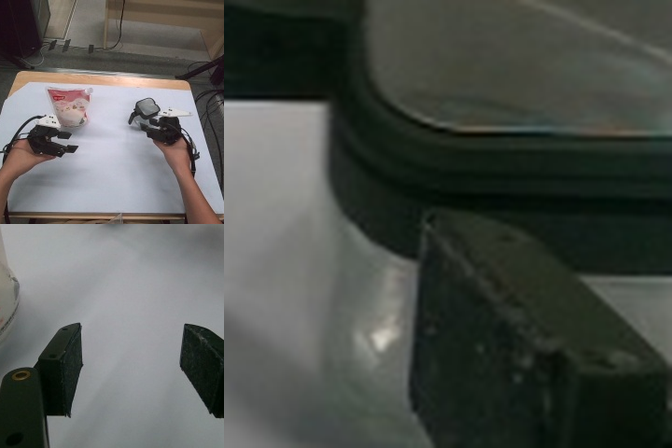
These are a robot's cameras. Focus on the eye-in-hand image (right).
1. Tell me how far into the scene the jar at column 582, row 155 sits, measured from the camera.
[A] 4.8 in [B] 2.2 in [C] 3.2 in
A
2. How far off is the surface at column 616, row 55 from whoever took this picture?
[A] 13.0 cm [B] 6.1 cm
A
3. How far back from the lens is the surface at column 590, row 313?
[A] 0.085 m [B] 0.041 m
A
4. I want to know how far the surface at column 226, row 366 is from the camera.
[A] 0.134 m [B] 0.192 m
B
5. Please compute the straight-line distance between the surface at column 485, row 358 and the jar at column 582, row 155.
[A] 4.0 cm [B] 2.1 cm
A
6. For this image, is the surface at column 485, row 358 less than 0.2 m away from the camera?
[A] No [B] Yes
B
